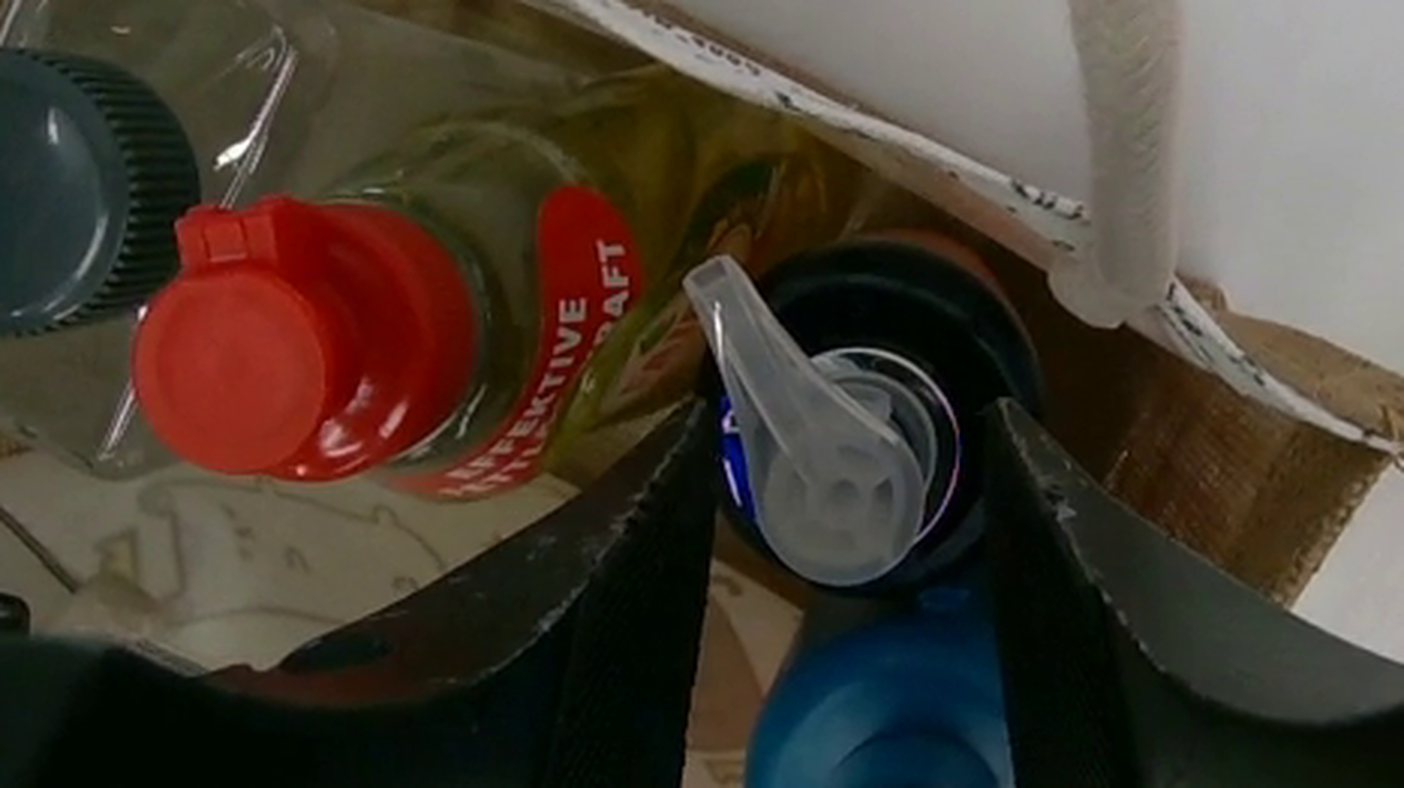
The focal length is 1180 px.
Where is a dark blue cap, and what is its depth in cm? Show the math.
Location: (55, 178)
Edge pixels: (57, 55), (57, 326)
Apparent size = 326 - 55 = 271 px
Actual size ≈ 3.2 cm
Distance from the camera = focal length * actual size / apparent size = 1180 * 3.2 / 271 = 13.9 cm
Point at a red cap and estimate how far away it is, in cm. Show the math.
Location: (305, 350)
Edge pixels: (141, 327), (474, 354)
Apparent size = sqrt((474 - 141)^2 + (354 - 327)^2) = 334 px
Actual size ≈ 3.3 cm
Distance from the camera = focal length * actual size / apparent size = 1180 * 3.3 / 334 = 11.7 cm
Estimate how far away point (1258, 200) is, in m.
0.305
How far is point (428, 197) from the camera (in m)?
0.141
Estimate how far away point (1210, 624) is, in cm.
8.2
